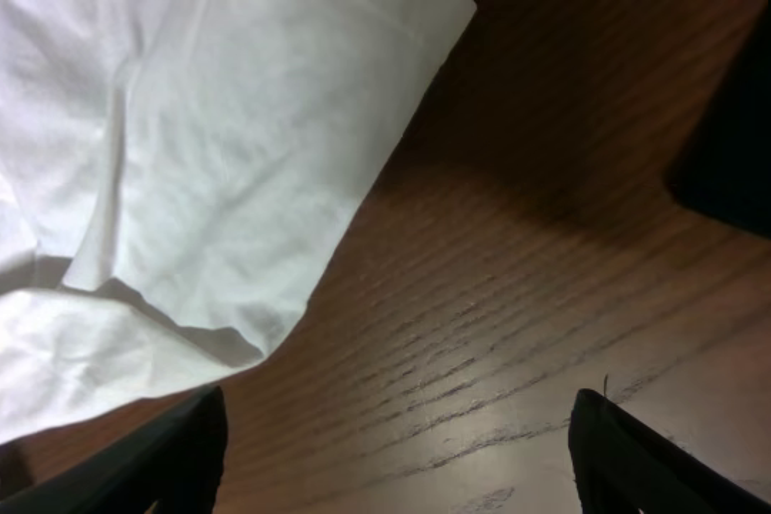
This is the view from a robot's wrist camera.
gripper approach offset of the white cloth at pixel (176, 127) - 11 cm
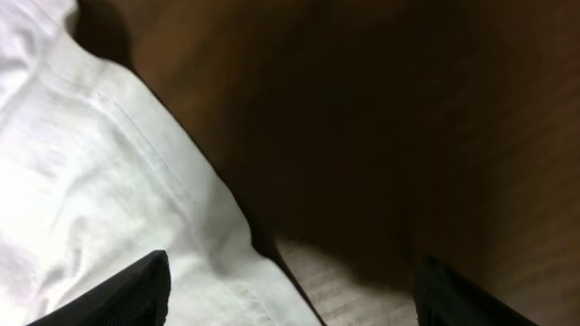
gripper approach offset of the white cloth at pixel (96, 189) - 4 cm
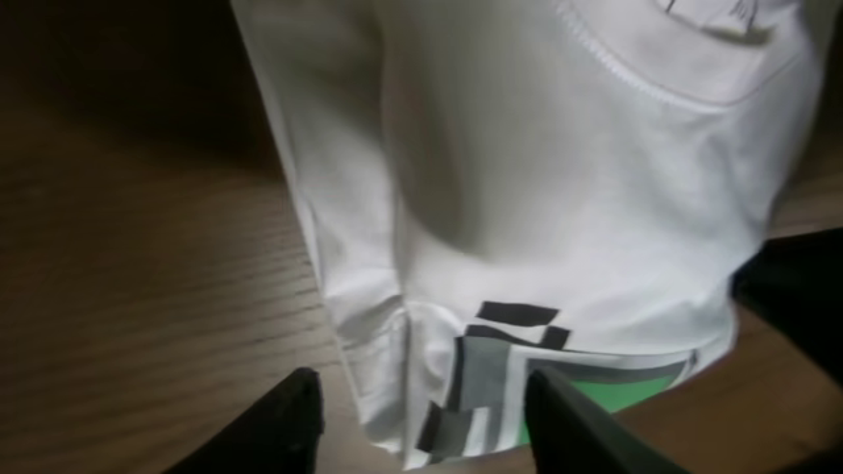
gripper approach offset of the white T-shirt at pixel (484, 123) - 6 cm
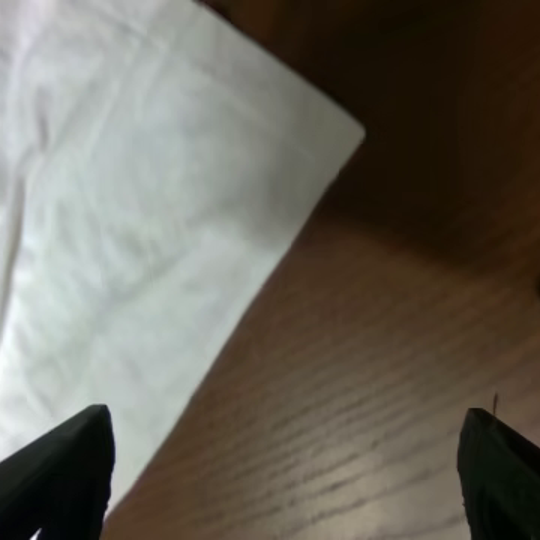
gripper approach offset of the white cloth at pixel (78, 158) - 12 cm
